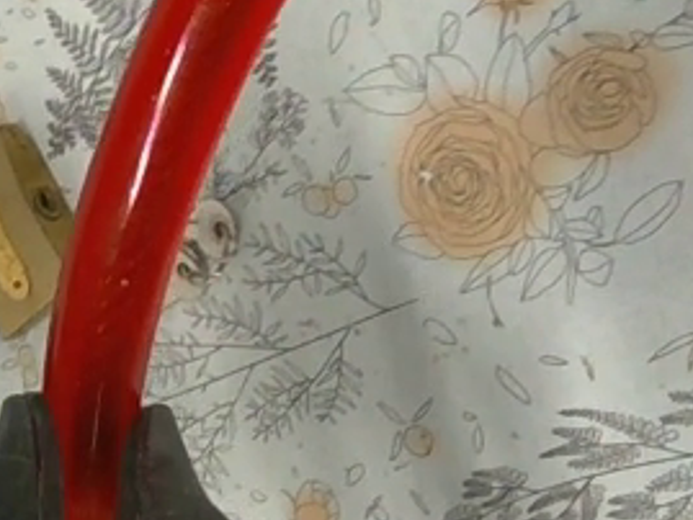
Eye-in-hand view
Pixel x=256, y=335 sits 36.1 centimeters from the camera.
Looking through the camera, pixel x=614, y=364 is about 30.1 centimeters away.
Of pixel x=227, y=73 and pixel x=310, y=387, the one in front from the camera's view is pixel x=227, y=73.
